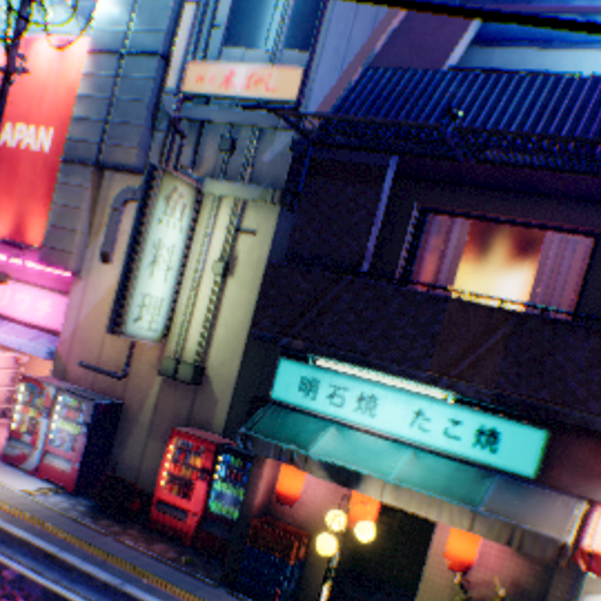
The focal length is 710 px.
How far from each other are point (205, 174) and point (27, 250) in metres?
5.85

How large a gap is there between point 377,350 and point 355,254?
150 centimetres

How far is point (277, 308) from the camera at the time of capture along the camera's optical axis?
1090 centimetres

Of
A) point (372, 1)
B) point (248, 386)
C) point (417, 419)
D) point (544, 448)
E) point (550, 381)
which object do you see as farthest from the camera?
point (248, 386)

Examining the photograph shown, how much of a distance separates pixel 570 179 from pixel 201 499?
834 centimetres

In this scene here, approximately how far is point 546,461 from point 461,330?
226 cm

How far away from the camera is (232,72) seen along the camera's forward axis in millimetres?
15322

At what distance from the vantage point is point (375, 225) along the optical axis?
10646 mm

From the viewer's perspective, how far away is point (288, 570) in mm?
11142

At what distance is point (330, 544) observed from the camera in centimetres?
895

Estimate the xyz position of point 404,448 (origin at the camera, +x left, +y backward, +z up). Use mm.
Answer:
(-1558, -10622, -2277)

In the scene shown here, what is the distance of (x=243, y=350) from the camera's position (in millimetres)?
14418

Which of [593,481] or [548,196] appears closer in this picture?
[593,481]

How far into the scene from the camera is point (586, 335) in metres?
8.93

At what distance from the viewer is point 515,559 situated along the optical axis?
410 inches

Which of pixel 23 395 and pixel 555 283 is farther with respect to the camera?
pixel 23 395

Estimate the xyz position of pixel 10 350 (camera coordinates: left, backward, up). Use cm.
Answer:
(841, -2030, -152)

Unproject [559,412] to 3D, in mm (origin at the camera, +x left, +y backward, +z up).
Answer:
(-3231, -8903, -1445)

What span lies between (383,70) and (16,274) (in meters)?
11.1

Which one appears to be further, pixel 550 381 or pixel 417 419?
pixel 417 419

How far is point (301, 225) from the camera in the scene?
11105 millimetres

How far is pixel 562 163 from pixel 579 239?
1.97m

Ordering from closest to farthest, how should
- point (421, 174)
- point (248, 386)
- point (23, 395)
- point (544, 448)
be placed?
point (544, 448) → point (421, 174) → point (248, 386) → point (23, 395)
